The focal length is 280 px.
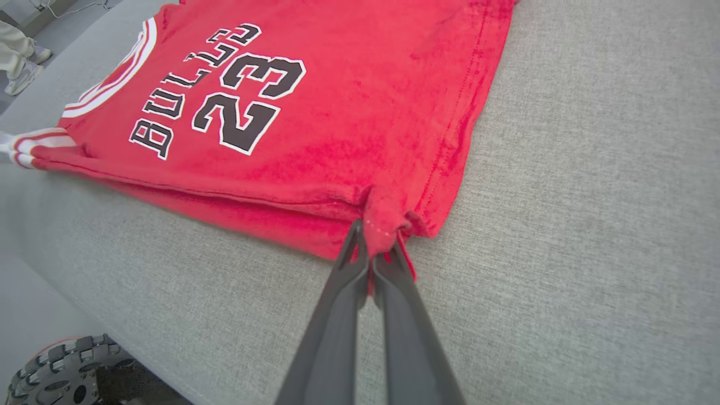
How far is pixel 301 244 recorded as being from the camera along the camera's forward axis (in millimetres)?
166

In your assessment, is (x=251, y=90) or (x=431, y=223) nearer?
(x=431, y=223)

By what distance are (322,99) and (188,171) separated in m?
0.119

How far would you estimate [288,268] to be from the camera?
17.2 centimetres

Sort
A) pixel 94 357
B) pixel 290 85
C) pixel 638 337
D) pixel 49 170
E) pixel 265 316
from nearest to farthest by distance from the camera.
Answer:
1. pixel 638 337
2. pixel 265 316
3. pixel 290 85
4. pixel 49 170
5. pixel 94 357

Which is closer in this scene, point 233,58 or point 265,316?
point 265,316

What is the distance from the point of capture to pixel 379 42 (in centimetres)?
22.3

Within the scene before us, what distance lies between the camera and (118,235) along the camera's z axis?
0.736ft

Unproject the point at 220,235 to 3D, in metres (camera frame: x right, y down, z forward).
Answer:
(-0.096, 0.024, 0.193)

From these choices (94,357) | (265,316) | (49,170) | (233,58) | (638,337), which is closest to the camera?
(638,337)

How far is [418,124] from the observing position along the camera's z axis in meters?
0.177

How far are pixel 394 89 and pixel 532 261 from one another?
13.9 centimetres

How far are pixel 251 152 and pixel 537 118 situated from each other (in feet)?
0.637

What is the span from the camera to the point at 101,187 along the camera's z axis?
25.1 cm

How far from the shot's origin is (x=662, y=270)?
0.122 metres

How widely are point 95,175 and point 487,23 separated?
345 mm

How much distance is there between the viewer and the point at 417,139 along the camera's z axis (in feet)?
0.567

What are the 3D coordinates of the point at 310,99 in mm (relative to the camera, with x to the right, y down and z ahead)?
(-36, -79, 214)

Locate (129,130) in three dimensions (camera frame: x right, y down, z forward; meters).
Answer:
(-0.220, -0.069, 0.261)

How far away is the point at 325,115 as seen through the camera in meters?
0.202

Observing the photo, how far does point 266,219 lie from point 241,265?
3.6 centimetres

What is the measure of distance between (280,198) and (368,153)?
6.2cm

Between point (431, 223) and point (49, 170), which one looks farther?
point (49, 170)
